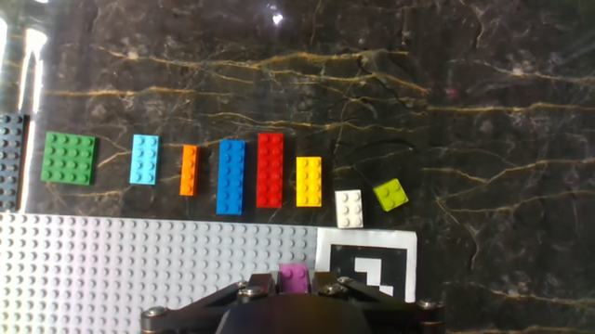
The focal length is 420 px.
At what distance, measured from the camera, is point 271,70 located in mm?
283

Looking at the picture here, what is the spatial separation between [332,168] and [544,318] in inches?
6.73

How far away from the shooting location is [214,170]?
0.916 ft

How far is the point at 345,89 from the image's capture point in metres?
0.283

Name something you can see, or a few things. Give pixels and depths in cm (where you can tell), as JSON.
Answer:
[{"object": "pink brick", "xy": [297, 276]}, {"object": "studded grey plate", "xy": [139, 260], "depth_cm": 27.4}]

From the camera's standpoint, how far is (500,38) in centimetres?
28.5

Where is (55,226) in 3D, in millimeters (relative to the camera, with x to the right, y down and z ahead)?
(-160, 42, 276)

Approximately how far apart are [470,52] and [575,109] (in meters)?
0.080

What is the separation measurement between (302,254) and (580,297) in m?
0.186

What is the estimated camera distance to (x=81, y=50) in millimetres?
282

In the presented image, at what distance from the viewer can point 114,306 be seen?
275 millimetres

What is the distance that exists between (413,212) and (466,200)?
0.036 metres

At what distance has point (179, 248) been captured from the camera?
0.274m

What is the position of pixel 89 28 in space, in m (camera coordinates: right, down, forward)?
(-0.141, -0.091, 0.283)

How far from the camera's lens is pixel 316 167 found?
27.1 centimetres
